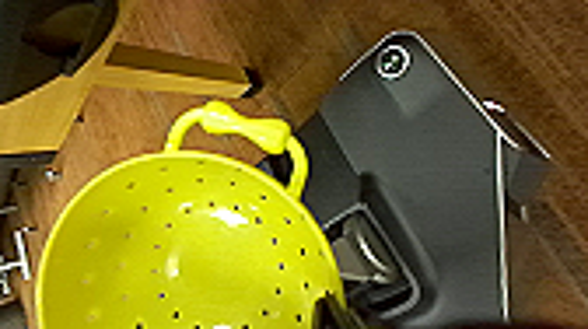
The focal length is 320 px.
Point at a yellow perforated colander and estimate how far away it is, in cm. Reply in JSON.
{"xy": [187, 250], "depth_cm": 15.4}
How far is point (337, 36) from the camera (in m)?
0.906
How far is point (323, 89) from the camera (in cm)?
94.8
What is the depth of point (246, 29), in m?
1.123
